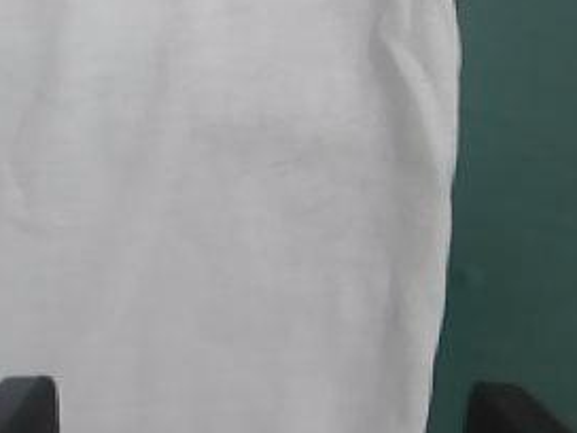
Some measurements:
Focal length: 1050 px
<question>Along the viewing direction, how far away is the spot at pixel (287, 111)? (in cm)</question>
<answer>24.8</answer>
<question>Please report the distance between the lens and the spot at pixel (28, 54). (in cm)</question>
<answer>24.8</answer>
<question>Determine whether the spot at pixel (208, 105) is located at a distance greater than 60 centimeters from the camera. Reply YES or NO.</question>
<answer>NO</answer>
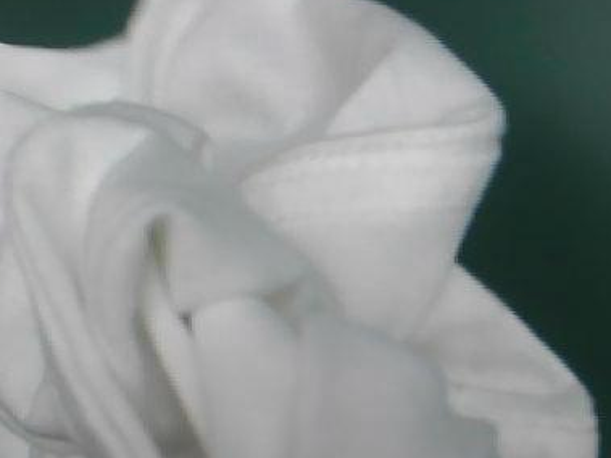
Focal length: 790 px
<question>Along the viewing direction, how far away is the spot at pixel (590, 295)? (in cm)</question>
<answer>19.5</answer>
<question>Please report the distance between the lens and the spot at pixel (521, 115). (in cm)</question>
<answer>20.0</answer>
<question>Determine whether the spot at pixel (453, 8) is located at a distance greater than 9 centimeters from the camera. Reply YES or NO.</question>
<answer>YES</answer>
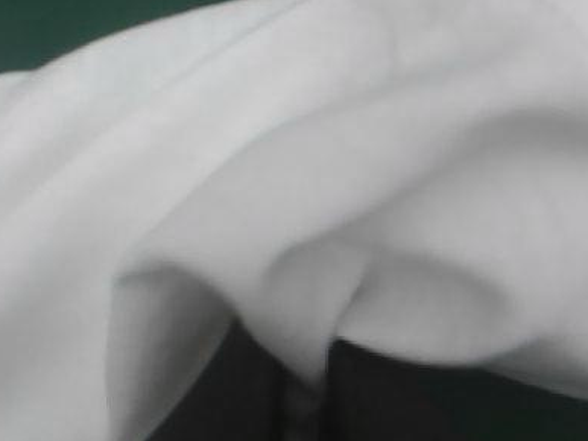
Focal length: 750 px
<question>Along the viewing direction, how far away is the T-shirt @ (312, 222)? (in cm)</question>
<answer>9.8</answer>
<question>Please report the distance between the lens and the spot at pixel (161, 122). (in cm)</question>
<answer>11.2</answer>
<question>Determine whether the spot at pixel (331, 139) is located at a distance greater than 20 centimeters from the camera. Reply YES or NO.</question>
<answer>NO</answer>
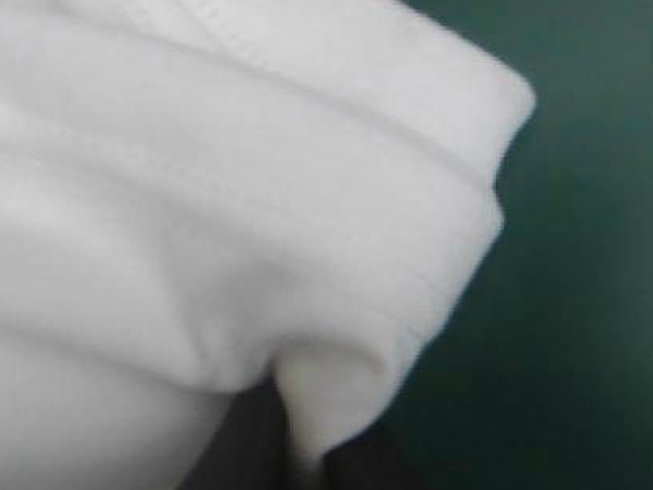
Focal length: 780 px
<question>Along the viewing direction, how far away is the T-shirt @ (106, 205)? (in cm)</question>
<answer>11.9</answer>
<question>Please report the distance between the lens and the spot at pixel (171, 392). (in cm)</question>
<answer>12.0</answer>
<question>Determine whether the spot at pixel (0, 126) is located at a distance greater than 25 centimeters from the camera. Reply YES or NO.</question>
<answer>NO</answer>
